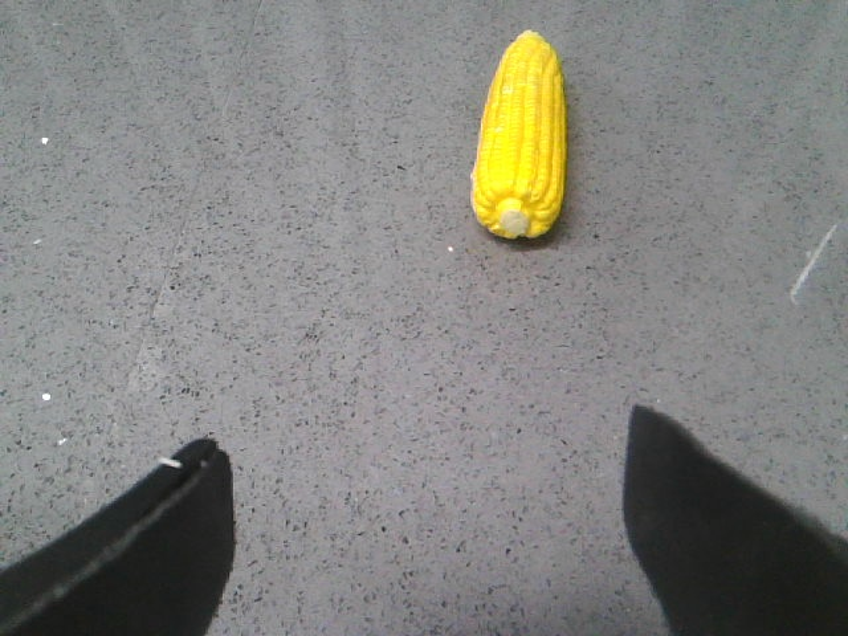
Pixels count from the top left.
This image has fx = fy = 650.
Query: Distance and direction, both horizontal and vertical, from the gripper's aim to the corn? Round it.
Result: You'd go 5 cm right and 2 cm up.
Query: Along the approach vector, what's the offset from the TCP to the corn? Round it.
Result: Looks like 25 cm.
